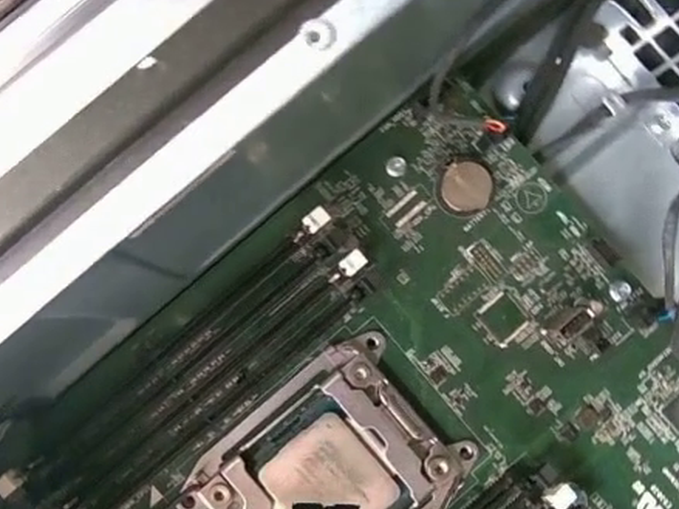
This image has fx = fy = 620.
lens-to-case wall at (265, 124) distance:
9.4 centimetres
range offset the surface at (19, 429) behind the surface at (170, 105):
12.9 centimetres
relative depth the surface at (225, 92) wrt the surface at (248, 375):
-14.0 centimetres
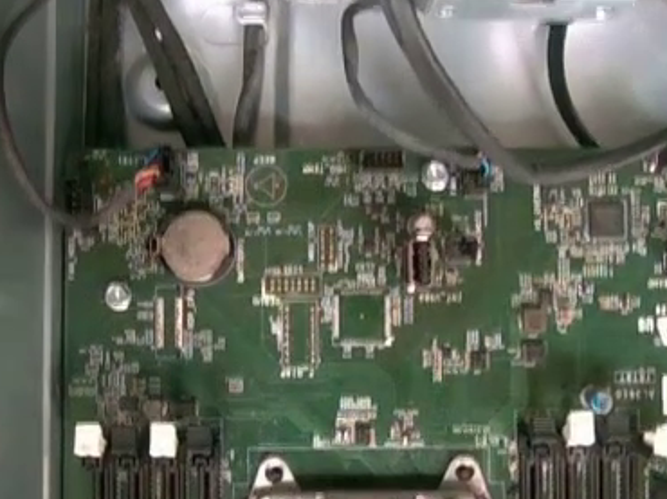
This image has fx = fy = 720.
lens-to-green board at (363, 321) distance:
21.2 centimetres
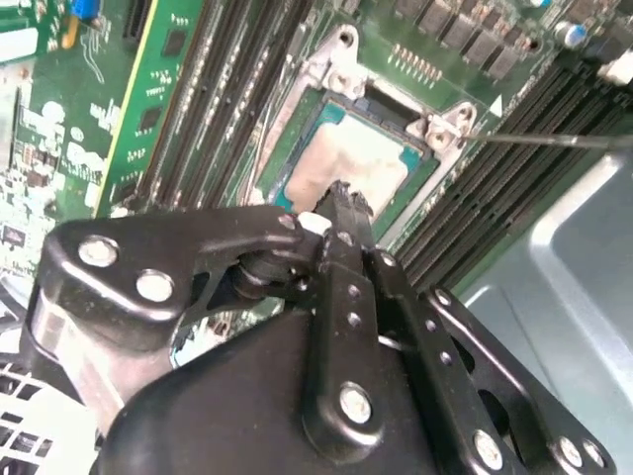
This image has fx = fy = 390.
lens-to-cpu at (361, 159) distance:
16.3 centimetres
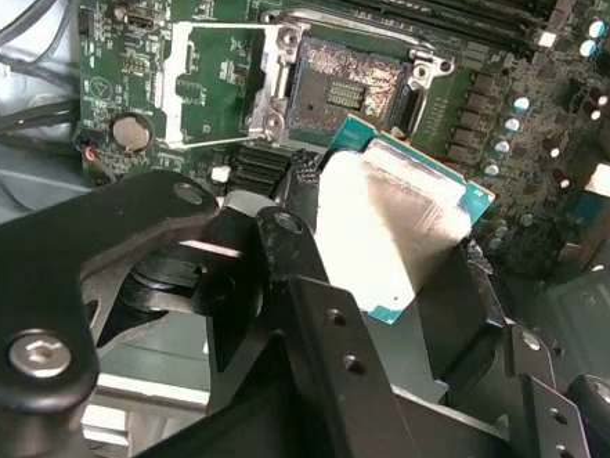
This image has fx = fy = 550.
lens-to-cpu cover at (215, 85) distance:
30.7 centimetres
